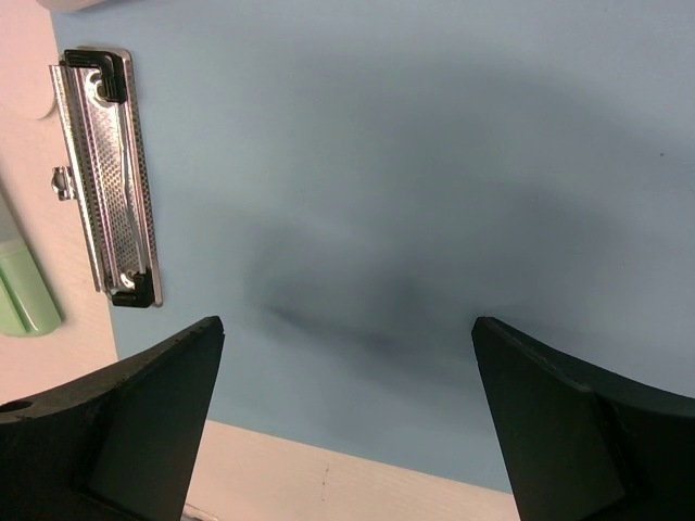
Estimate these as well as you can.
tool tip to the metal clip near (110, 179) (centimetres) = 10.6
tool tip to the blue board near (380, 163) along axis (centimetres) = 3.5
the blue board near (380, 163) left/right of gripper = right
